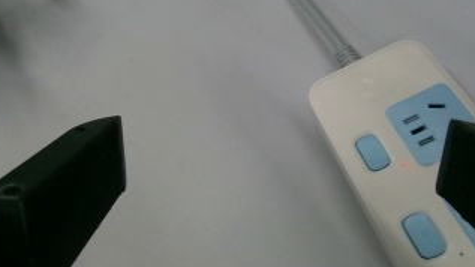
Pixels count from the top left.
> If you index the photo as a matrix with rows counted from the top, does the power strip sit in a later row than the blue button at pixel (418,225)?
no
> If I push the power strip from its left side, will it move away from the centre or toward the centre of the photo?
away from the centre
